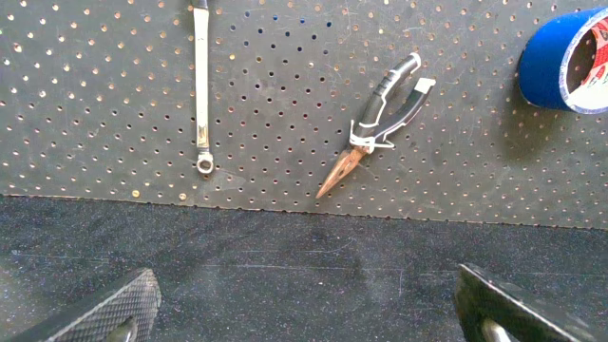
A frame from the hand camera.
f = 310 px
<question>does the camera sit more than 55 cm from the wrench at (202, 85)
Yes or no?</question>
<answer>No</answer>
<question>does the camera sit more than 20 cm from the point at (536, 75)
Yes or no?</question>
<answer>Yes</answer>
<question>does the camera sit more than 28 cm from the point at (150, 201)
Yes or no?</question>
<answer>Yes</answer>
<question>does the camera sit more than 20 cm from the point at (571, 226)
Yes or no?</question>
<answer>Yes</answer>
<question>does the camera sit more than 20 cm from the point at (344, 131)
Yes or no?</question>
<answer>Yes</answer>
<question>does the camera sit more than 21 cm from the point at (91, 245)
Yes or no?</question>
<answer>Yes</answer>
